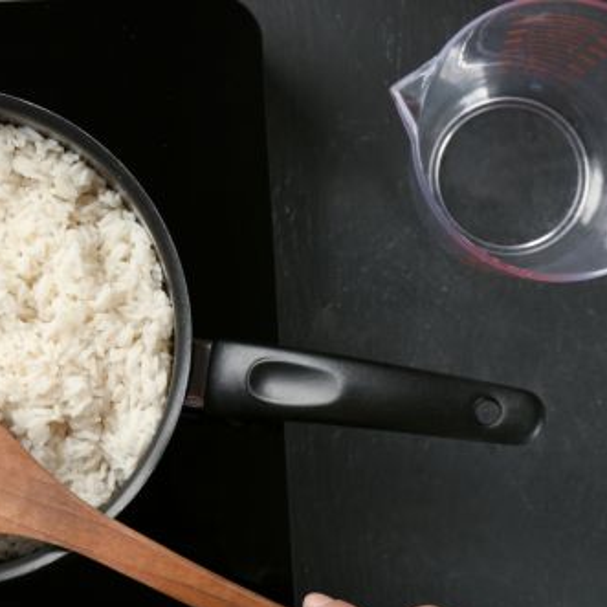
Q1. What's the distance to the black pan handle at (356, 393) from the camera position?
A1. about 62.7cm

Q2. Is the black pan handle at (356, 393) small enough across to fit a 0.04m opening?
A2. yes

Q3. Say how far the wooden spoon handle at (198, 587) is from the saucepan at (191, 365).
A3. about 8.8cm

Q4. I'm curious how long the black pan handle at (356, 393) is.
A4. about 14.0cm

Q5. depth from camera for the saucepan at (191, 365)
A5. about 63.8cm

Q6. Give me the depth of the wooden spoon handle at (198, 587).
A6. about 62.2cm

